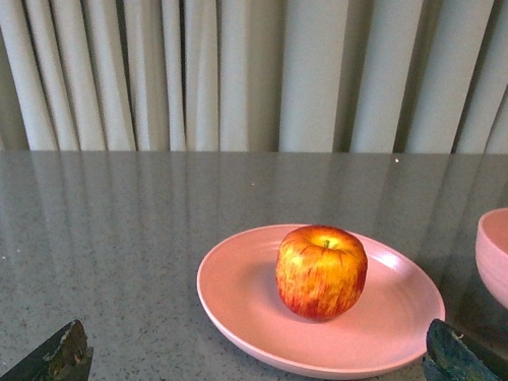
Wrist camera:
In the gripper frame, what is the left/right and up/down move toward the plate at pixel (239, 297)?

right by 1.4 cm / down by 14.7 cm

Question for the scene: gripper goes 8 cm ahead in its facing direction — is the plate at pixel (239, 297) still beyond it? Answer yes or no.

yes

